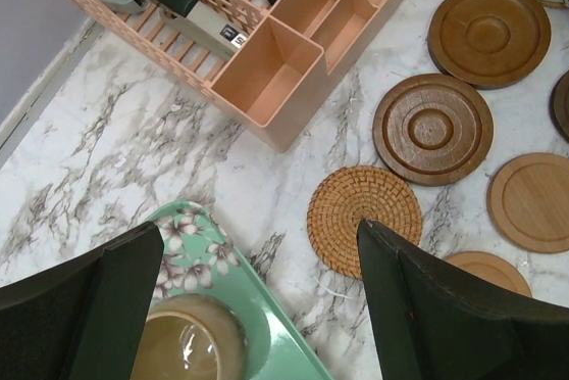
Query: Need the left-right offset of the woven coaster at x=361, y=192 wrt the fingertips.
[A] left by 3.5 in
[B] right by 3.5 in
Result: B
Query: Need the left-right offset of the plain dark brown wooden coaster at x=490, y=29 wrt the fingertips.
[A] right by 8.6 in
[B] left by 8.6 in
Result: A
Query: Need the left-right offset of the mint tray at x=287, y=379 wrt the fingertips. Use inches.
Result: right by 0.6 in
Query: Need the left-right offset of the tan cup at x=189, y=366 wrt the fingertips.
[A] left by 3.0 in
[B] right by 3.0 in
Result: A
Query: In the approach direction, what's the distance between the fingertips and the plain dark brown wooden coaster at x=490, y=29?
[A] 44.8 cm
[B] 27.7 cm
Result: B
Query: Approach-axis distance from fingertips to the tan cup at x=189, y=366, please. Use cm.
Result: 2.4 cm
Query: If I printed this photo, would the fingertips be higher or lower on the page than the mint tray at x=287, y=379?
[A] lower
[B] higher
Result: B
